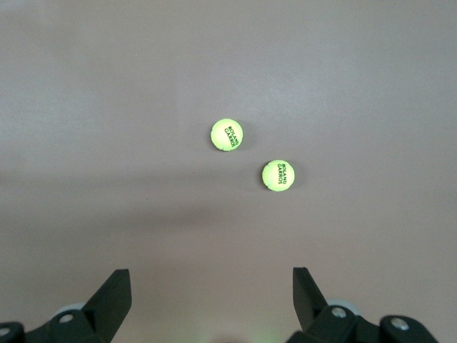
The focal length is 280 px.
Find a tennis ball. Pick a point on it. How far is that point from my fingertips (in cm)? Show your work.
Where the fingertips would meet: pixel (212, 273), depth ≈ 16.4 cm
Tennis ball: pixel (227, 131), depth ≈ 57.1 cm
Ahead = object depth − fingertip depth = 57.1 − 16.4 = 40.7 cm
Right of the fingertips ≈ 0.5 cm
Down from the fingertips ≈ -14.4 cm
Total distance = √(ahead² + right² + down²) = √(40.7² + 0.5² + (-14.4)²) = 43.2 cm
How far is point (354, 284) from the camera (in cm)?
68.2
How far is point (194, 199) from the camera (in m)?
0.66
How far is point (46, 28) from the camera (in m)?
0.60
